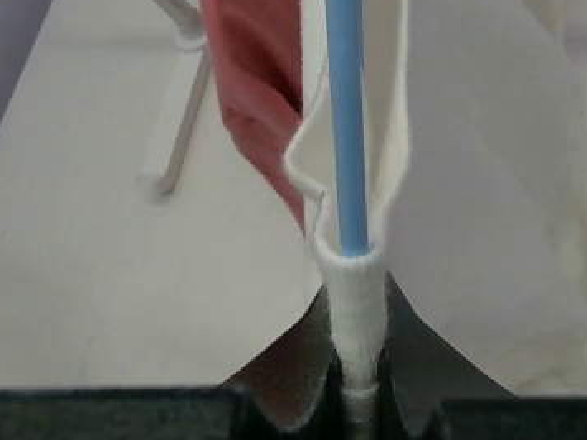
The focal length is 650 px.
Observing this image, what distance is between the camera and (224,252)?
620 mm

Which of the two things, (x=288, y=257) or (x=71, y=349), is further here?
(x=71, y=349)

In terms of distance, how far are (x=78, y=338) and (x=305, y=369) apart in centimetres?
62.3

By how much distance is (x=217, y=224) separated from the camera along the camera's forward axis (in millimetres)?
635

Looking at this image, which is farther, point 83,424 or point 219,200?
point 219,200

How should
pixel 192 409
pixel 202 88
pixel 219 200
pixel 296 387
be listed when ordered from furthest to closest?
pixel 202 88 → pixel 219 200 → pixel 296 387 → pixel 192 409

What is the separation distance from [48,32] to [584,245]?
706 millimetres

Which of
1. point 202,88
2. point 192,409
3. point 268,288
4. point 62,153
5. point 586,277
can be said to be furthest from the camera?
point 62,153

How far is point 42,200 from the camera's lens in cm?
75.7

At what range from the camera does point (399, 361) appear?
3.68 inches

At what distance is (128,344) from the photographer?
2.099 feet

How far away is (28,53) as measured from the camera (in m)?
0.901

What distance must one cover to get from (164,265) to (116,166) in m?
0.141

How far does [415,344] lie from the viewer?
0.328 feet

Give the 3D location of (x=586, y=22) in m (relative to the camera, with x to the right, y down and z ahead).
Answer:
(0.248, -0.168, 0.519)

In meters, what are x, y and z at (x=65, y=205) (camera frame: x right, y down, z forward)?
(-0.246, -0.016, 0.738)

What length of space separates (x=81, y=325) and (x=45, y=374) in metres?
0.059

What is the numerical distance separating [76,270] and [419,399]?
0.665m

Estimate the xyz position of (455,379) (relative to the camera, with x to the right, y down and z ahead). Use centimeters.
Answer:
(2.2, 2.1, 8.6)

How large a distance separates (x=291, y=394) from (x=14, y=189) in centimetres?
77.5

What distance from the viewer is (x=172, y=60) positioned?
2.405ft

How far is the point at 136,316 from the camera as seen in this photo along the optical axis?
0.645 meters
